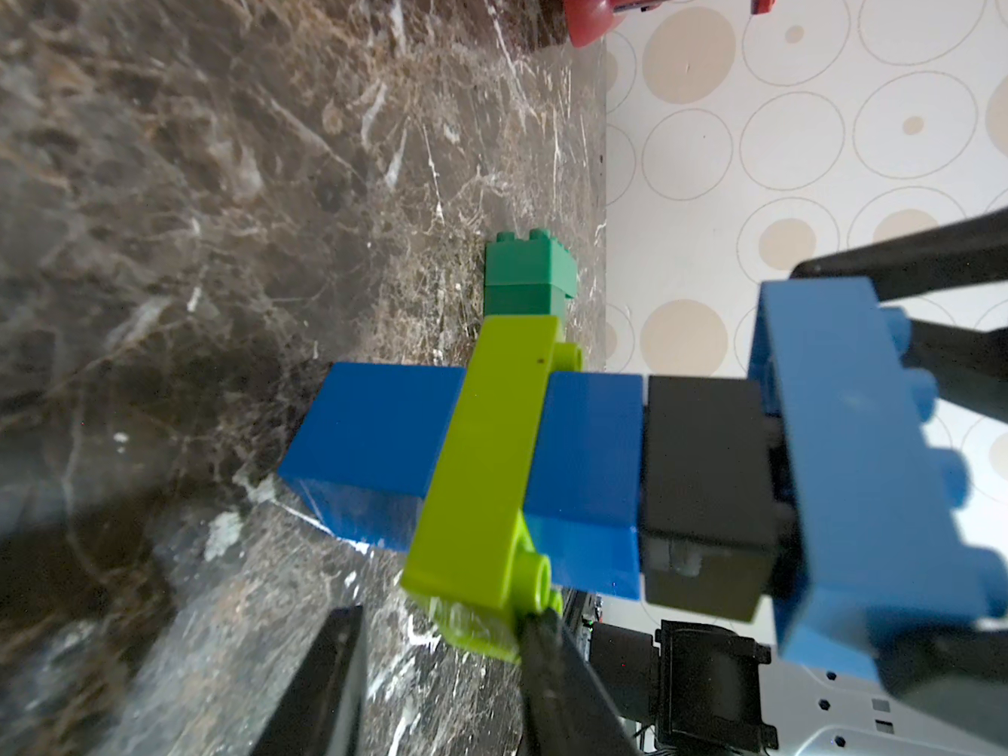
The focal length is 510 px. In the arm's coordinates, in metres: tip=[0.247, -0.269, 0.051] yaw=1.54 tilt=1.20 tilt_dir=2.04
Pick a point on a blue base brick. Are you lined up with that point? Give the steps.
Blue base brick: at (371, 442)
Where the gripper would land, going straight down: (439, 633)
Error right in the picture ≈ 0.011 m (as if seen from straight overhead; perspective puts the point's pixel left of the landing spot)
Error up in the picture ≈ 0.030 m
Picture right, in the arm's axes = (cos(yaw), sin(yaw)) = (cos(1.54), sin(1.54)) = (0.031, 1.000)
Picture up, in the arm's axes = (-sin(yaw), cos(yaw)) = (-1.000, 0.031)
Move = error right × picture right + error up × picture up = 0.011 × (0.031, 1.000) + 0.030 × (-1.000, 0.031) = (-0.030, 0.012) m
Target = tip + move = (0.247, -0.269) + (-0.030, 0.012) = (0.217, -0.257) m
Distance to move = √((-0.030)² + 0.012²) = 0.032 m
Lined up (within 0.02 m)? 0.032 ≥ 0.02, so no
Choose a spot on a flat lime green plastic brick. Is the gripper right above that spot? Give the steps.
Flat lime green plastic brick: at (487, 465)
Where the gripper would land, going straight down: (439, 633)
Error right in the picture ≈ 0.007 m
Error up in the picture ≈ 0.029 m
Picture right, in the arm's axes = (cos(yaw), sin(yaw)) = (cos(1.54), sin(1.54)) = (0.031, 1.000)
Picture up, in the arm's axes = (-sin(yaw), cos(yaw)) = (-1.000, 0.031)
Move = error right × picture right + error up × picture up = 0.007 × (0.031, 1.000) + 0.029 × (-1.000, 0.031) = (-0.029, 0.008) m
Target = tip + move = (0.247, -0.269) + (-0.029, 0.008) = (0.218, -0.261) m
Distance to move = √((-0.029)² + 0.008²) = 0.030 m
Lined up (within 0.02 m)? 0.030 ≥ 0.02, so no
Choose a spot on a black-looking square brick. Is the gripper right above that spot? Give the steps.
Black-looking square brick: at (710, 488)
Where the gripper would land, going straight down: (439, 633)
Error right in the picture ≈ 0.008 m
Error up in the picture ≈ 0.028 m
Picture right, in the arm's axes = (cos(yaw), sin(yaw)) = (cos(1.54), sin(1.54)) = (0.031, 1.000)
Picture up, in the arm's axes = (-sin(yaw), cos(yaw)) = (-1.000, 0.031)
Move = error right × picture right + error up × picture up = 0.008 × (0.031, 1.000) + 0.028 × (-1.000, 0.031) = (-0.028, 0.009) m
Target = tip + move = (0.247, -0.269) + (-0.028, 0.009) = (0.219, -0.260) m
Distance to move = √((-0.028)² + 0.009²) = 0.029 m
Lined up (within 0.02 m)? 0.029 ≥ 0.02, so no
